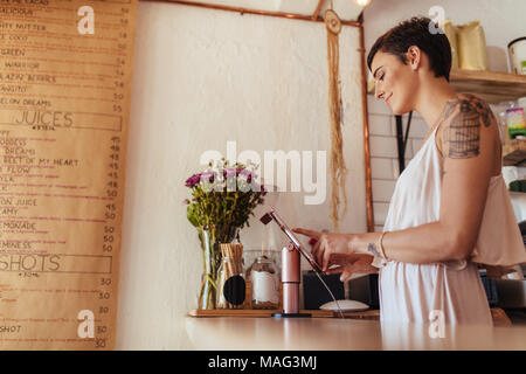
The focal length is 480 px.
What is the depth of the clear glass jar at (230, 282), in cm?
160.2
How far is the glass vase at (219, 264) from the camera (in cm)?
170.1
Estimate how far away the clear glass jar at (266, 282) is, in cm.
164.4
